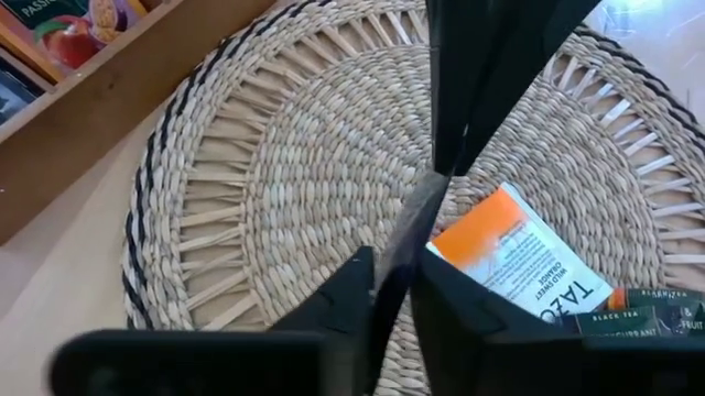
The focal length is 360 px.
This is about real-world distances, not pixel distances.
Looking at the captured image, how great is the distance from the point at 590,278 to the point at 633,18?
9.28 inches

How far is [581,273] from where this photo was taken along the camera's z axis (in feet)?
0.648

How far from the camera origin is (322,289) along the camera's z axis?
0.246ft

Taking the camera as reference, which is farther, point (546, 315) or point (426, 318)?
point (546, 315)

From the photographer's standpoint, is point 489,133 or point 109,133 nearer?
point 489,133

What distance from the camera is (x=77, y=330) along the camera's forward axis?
18.0 centimetres

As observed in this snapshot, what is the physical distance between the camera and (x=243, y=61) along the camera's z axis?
0.248 m

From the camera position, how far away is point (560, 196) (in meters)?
0.220

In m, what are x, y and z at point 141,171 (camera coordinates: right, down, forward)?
(-0.129, -0.019, 0.213)

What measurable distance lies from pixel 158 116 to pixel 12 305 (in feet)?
0.422

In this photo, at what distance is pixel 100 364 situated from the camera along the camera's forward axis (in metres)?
0.035

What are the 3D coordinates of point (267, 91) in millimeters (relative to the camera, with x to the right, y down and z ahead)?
(-60, -75, 241)

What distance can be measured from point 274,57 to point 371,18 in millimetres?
79

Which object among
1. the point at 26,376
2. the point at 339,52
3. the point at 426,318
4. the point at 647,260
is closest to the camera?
the point at 426,318

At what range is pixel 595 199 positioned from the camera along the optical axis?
221 mm

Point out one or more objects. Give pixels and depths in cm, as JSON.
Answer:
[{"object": "round tray", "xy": [275, 175], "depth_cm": 21.6}]

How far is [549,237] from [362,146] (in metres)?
0.123

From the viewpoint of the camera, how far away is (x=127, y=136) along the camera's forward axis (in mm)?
222
